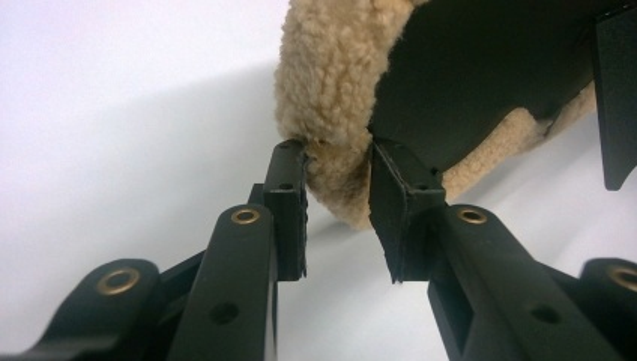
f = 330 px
Measure how far the surface at [522, 191] and the surface at [68, 94] are from each other. A rough figure will do.
Between the surface at [522, 191] and the surface at [68, 94], the distance is 27 cm.

is the surface at [208, 157] behind the surface at [522, 191] depth-wise
No.

how far between the surface at [163, 166] and the surface at [478, 259]
A rough figure will do.
The surface at [163, 166] and the surface at [478, 259] sit about 14 cm from each other.

